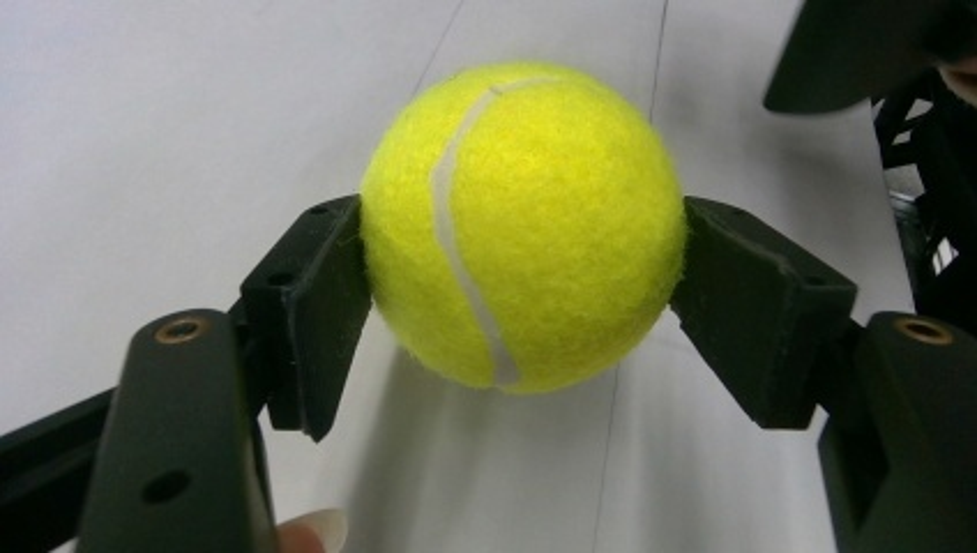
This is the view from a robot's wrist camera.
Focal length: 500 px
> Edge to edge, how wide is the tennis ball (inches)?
2.1 inches
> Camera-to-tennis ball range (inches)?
2.7 inches
